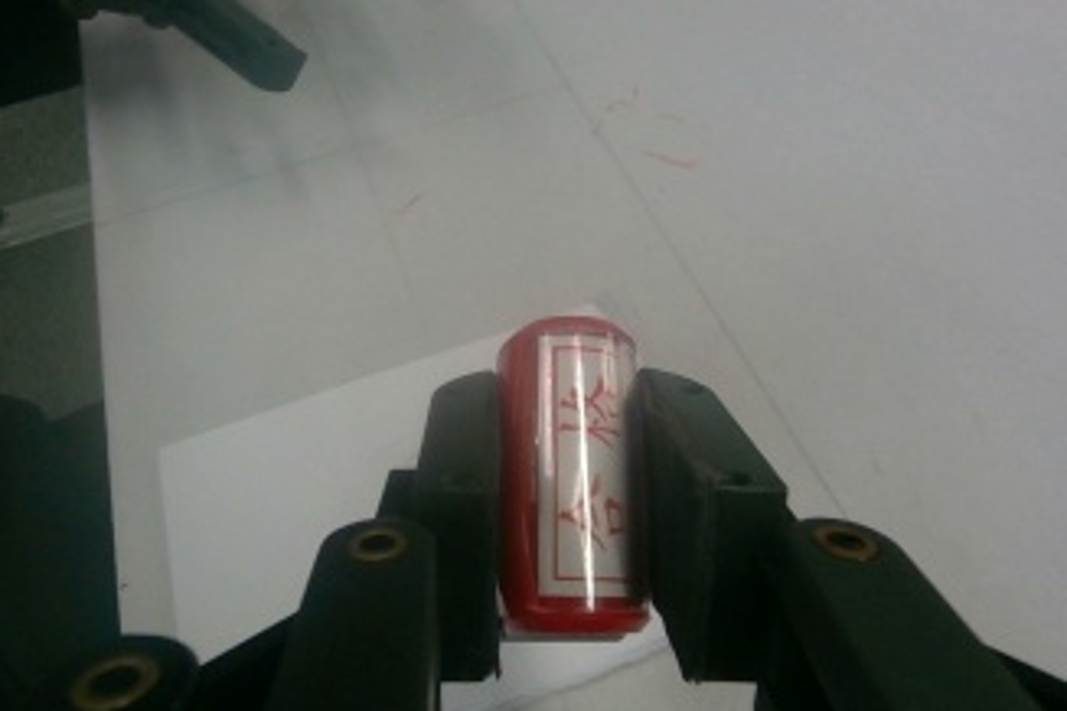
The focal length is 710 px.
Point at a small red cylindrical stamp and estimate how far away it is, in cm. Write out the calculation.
Location: (566, 363)
Edge pixels: (560, 317), (576, 633)
Size in pixels = √((576 - 560)² + (633 - 317)²) = 316 px
Physical size ≈ 4.4 cm
Depth = focal length · physical size / size in pixels = 710 · 4.4 / 316 = 9.9 cm
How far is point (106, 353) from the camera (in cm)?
24.1
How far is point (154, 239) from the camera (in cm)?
26.5
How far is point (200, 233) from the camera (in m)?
0.27
